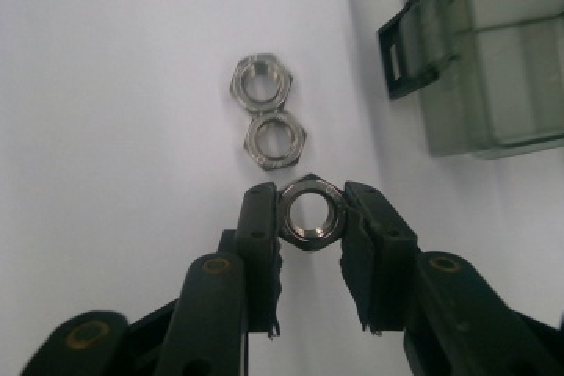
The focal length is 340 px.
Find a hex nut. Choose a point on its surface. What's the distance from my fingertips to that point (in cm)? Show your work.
Where the fingertips would meet: pixel (306, 207), depth ≈ 11.2 cm
Hex nut: pixel (310, 238), depth ≈ 9.4 cm
Forward = object depth - fingertip depth = 9.4 - 11.2 = -1.8 cm
Right of the fingertips ≈ 0.0 cm
Down from the fingertips ≈ 0.8 cm
Distance = sqrt(forward^2 + right^2 + down^2) = sqrt((-1.8)^2 + 0.0^2 + 0.8^2) = 2.0 cm
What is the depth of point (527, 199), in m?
0.139
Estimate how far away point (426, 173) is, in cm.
13.7
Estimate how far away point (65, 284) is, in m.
0.134
